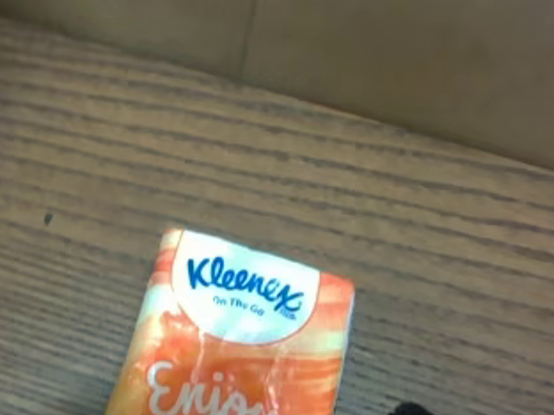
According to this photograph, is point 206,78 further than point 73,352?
Yes

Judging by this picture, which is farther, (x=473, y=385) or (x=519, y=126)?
(x=519, y=126)

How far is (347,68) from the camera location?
19.9 centimetres

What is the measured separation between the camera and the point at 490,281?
19.0cm

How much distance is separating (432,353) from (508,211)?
5.8cm

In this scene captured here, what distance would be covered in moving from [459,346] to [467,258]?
0.03 m

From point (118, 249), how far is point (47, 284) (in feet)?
0.08

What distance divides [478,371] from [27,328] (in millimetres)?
130

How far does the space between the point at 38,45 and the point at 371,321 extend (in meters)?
0.15

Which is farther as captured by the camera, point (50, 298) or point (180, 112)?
point (180, 112)

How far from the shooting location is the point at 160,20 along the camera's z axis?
199mm

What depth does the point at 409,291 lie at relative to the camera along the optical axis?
0.18 m

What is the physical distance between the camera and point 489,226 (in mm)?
200

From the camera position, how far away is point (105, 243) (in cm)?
17.2

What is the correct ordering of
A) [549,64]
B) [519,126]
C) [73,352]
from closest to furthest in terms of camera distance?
[73,352]
[549,64]
[519,126]

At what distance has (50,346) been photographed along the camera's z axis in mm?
155

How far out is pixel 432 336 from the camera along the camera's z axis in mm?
178

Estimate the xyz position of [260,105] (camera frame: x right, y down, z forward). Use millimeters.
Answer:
(-7, -36, 207)

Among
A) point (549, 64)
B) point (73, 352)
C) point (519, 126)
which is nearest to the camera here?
point (73, 352)

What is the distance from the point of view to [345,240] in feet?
0.62

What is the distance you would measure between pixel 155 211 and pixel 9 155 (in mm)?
53

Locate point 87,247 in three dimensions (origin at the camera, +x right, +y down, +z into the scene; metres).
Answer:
(-0.058, 0.012, 0.171)

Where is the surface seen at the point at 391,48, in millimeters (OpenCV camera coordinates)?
(35, -50, 189)
